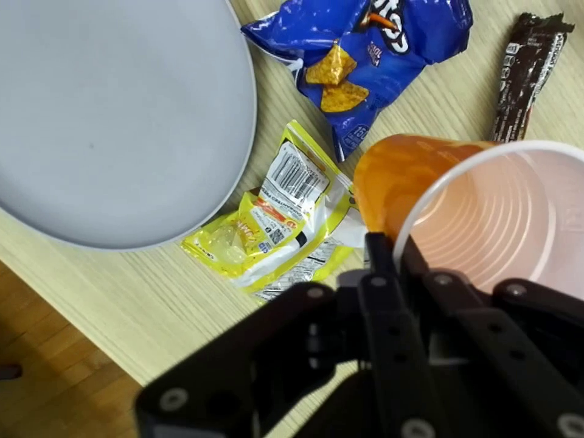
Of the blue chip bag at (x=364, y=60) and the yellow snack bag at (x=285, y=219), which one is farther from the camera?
I'd go with the yellow snack bag.
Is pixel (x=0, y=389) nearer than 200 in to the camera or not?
Yes
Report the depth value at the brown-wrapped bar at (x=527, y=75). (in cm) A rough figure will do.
30 cm or so.
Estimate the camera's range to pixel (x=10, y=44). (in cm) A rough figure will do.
Looks like 34 cm.
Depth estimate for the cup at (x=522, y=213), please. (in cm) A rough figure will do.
Approximately 19 cm.
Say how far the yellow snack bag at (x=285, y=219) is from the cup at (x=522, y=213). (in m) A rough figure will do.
They're about 0.17 m apart.
